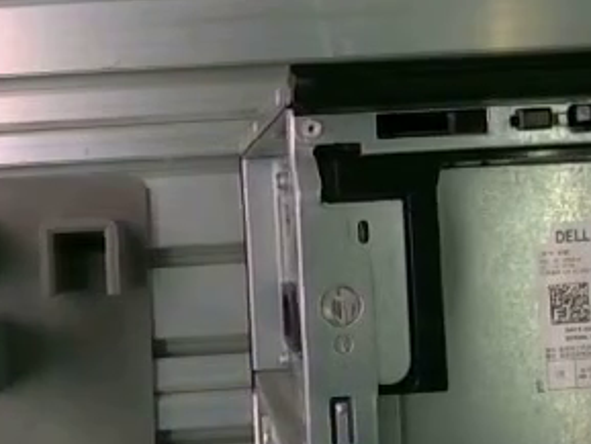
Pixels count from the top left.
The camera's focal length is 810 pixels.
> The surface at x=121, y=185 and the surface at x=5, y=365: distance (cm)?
9.2 centimeters
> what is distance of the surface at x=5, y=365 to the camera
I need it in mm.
338 millimeters
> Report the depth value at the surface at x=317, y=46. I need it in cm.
36.3 centimeters
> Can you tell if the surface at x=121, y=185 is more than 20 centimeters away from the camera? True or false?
True
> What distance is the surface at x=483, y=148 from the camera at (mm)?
200 millimeters
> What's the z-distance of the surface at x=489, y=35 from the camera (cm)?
37.4 centimeters
